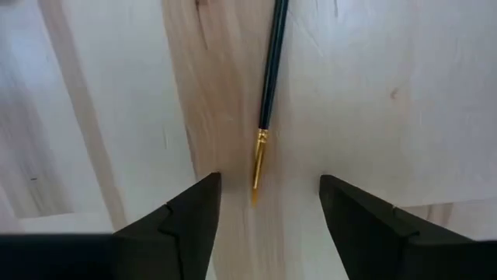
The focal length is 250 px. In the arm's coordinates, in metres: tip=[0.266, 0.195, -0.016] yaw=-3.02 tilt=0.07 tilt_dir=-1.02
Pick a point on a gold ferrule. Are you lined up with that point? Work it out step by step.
Gold ferrule: at (262, 131)
Spot straight below the gripper: (273, 184)
Offset right in the picture ≈ -0.005 m
Offset up in the picture ≈ 0.025 m
Picture right, in the arm's axes = (cos(yaw), sin(yaw)) = (cos(-3.02), sin(-3.02)) = (-0.993, -0.121)
Picture up, in the arm's axes = (-sin(yaw), cos(yaw)) = (0.121, -0.993)
Move = offset right × picture right + offset up × picture up = -0.005 × (-0.993, -0.121) + 0.025 × (0.121, -0.993) = (0.008, -0.024) m
Target = tip + move = (0.266, 0.195) + (0.008, -0.024) = (0.274, 0.171) m
Length of the move = √(0.008² + (-0.024)²) = 0.025 m
Lined up (within 0.02 m)? 0.025 ≥ 0.02, so no
